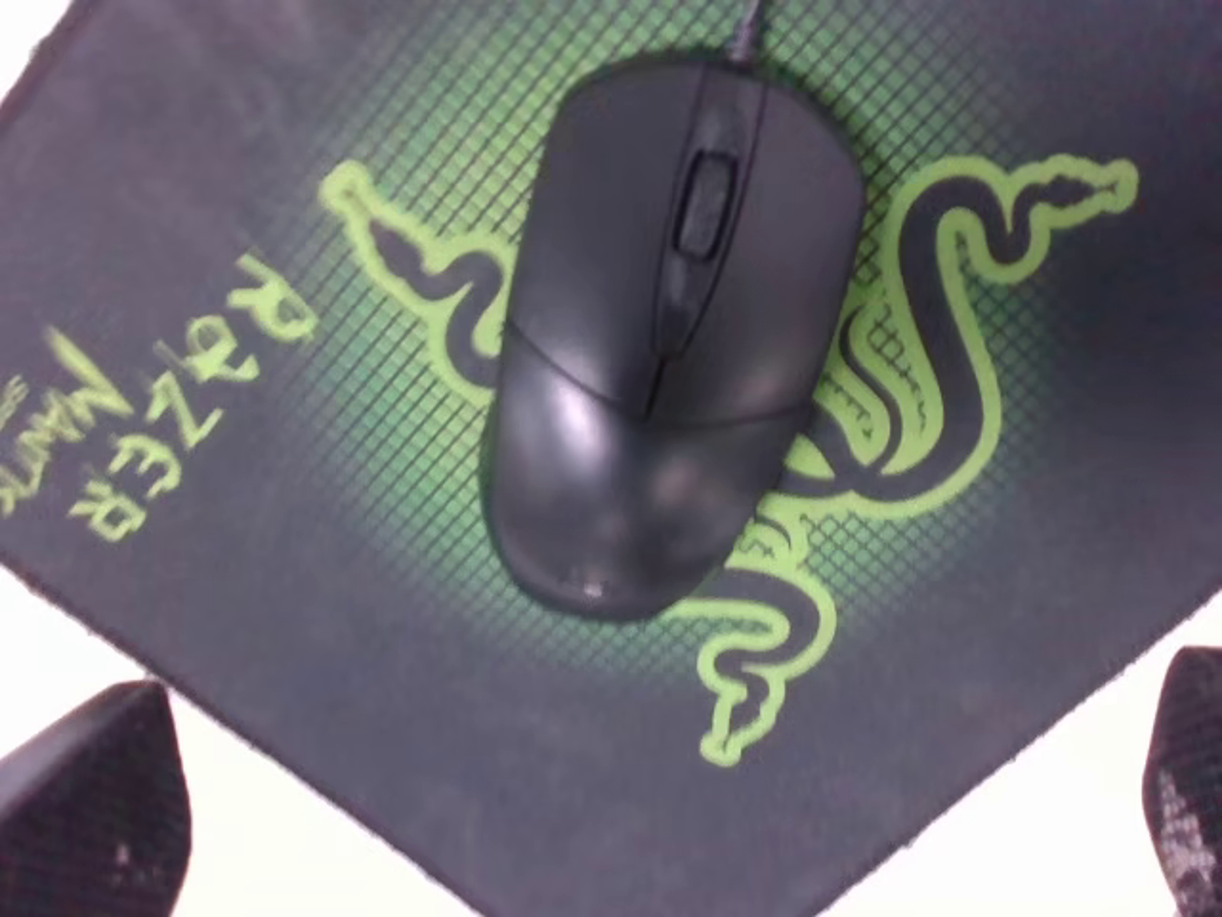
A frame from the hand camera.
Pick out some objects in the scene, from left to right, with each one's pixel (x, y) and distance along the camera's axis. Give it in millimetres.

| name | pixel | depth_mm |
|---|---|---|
| black green mouse pad | [256, 256] | 228 |
| black computer mouse | [692, 226] | 195 |

